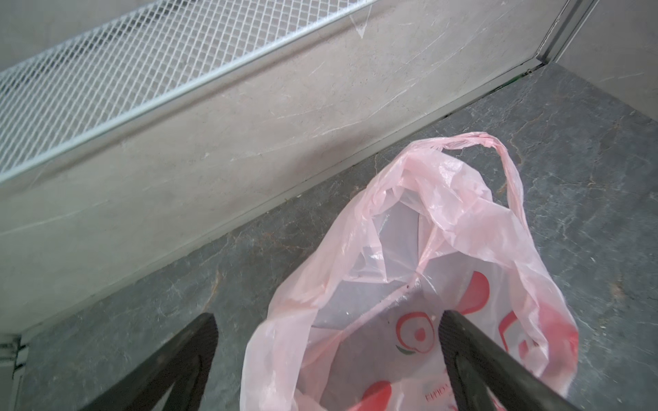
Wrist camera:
From where the camera stands, is the surface at column 75, row 274 or the surface at column 474, row 209 closer? Answer in a sentence.
Depth-wise, of the surface at column 75, row 274 and the surface at column 474, row 209, the nearer is the surface at column 474, row 209.
Tell me which of the surface at column 506, row 393 and the surface at column 601, row 333 is more distant from the lens. Answer in a sentence.
Given the surface at column 506, row 393 and the surface at column 601, row 333, the farther one from the lens is the surface at column 601, row 333.
What's the camera depth reading for the surface at column 445, row 335? Answer in a sentence.
Along the camera's viewing axis, the surface at column 445, row 335 is 9.0 cm out.
From where this photo was taken, how far away is the surface at column 339, row 310? Answer in a sentence.
From where the picture was taken, the surface at column 339, row 310 is about 33.6 cm away.
The surface at column 116, row 208 is how far from the surface at column 601, row 333? Answer in a sentence.
The vector from the surface at column 601, row 333 to the surface at column 116, row 208 has a length of 64.2 cm.
Length of the straight line joining the surface at column 445, row 335 and the surface at column 339, row 310? Answer in a sentence.
As the crow flies, the surface at column 445, row 335 to the surface at column 339, row 310 is 27.0 cm.
What's the distance to the surface at column 116, row 208 from the camera position? Answer in a sentence.
The z-distance from the camera to the surface at column 116, row 208 is 32.1 cm.
